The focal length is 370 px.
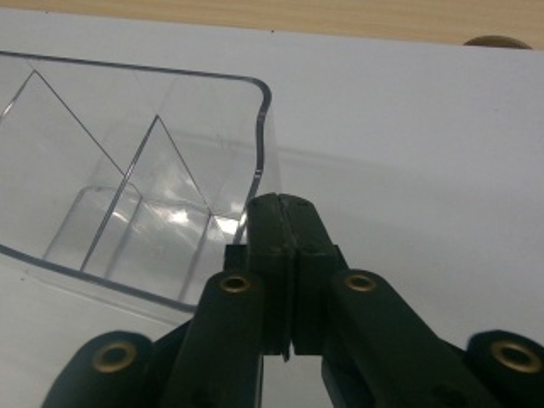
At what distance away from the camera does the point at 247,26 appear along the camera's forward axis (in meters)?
0.289

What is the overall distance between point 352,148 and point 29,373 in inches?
7.75

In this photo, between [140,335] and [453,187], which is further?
[453,187]

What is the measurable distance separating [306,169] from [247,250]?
0.125 meters

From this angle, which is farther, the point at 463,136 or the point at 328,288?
the point at 463,136

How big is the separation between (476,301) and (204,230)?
129 mm

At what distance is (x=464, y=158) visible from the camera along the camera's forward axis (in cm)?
19.4

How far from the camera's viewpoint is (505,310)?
0.161m

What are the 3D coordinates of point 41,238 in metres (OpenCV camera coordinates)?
(-0.131, 0.020, 0.199)

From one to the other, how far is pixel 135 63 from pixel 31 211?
124 millimetres

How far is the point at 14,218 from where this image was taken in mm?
207

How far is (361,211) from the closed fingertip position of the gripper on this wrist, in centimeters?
8.6

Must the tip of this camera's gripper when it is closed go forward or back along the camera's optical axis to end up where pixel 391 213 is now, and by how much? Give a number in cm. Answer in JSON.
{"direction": "forward", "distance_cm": 7.2}

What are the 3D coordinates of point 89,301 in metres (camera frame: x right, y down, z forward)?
(-0.092, 0.049, 0.180)

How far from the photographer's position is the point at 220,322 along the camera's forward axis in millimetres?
61

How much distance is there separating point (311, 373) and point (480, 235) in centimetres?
9.9

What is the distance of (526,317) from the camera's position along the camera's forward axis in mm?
159

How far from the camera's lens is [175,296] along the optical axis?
0.582ft

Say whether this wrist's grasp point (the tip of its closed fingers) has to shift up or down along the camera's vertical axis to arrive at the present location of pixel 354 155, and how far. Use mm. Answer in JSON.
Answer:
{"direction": "up", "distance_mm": 32}

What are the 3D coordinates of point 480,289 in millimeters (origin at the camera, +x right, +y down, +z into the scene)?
(89, 37, 165)

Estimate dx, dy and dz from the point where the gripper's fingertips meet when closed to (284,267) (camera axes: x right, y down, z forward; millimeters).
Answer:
(2, 7, -34)

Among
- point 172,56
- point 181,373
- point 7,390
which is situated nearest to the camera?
point 181,373

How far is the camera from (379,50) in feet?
0.765

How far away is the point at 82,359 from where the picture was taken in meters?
0.053

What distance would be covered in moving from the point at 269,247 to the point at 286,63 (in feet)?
0.611

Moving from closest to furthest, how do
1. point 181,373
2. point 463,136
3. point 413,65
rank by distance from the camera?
1. point 181,373
2. point 463,136
3. point 413,65
